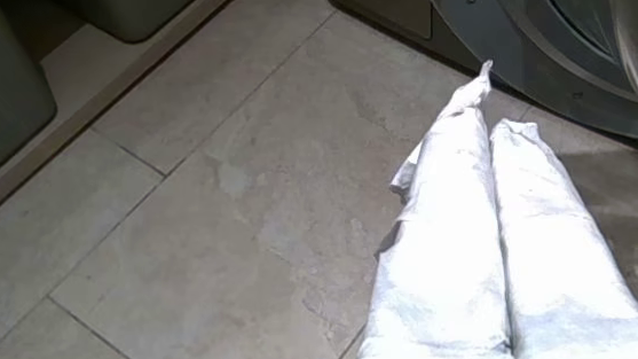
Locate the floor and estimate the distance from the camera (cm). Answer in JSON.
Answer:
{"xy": [142, 302], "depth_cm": 96.2}

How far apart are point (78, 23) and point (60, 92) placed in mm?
125

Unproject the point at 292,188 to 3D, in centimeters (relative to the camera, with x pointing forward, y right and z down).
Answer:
(101.6, -3.3, 1.2)

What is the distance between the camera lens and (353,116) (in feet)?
3.50

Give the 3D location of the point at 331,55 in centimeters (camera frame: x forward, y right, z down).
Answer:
(113.3, 2.1, -18.6)

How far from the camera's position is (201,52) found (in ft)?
3.83

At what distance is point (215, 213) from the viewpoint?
39.88 inches

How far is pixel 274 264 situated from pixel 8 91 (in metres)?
0.39

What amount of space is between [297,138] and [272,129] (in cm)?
4.1

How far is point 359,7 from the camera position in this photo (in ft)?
3.69

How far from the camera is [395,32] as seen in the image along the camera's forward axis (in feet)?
3.63

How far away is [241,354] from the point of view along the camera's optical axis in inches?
35.61

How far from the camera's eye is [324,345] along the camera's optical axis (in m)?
0.89

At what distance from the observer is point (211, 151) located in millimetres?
1067
